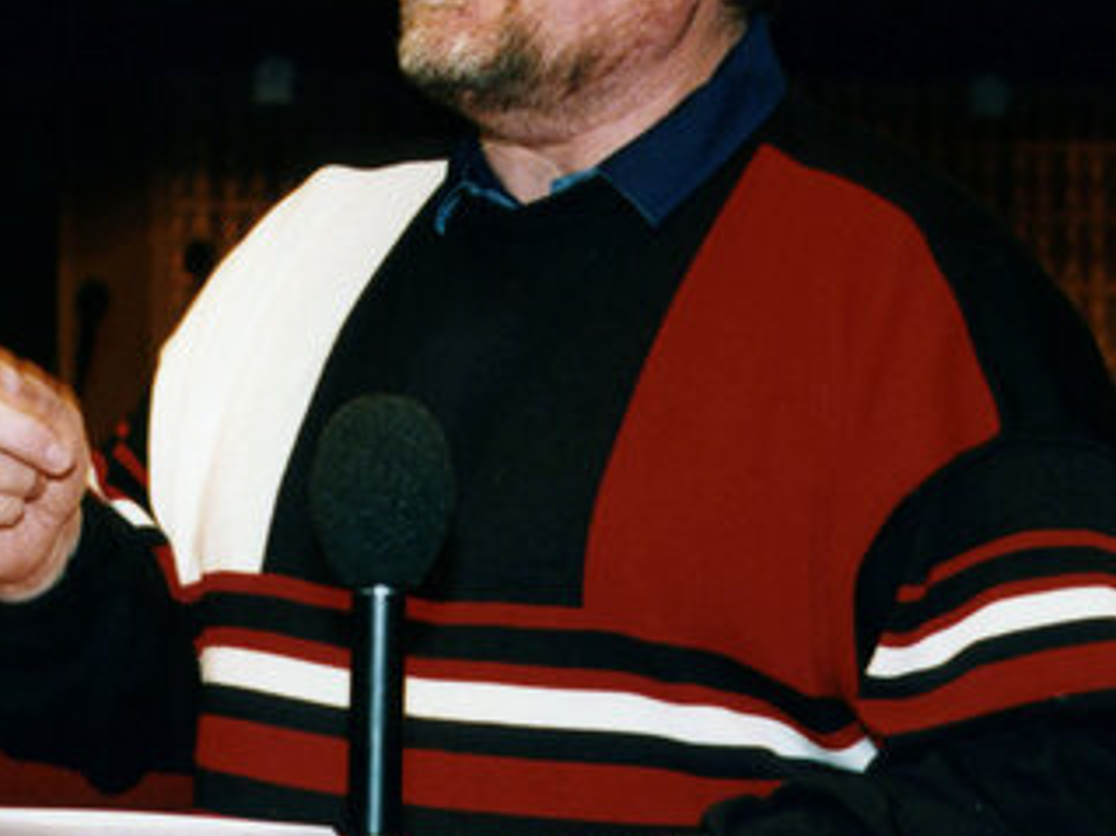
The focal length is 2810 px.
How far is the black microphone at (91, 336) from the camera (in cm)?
839.5
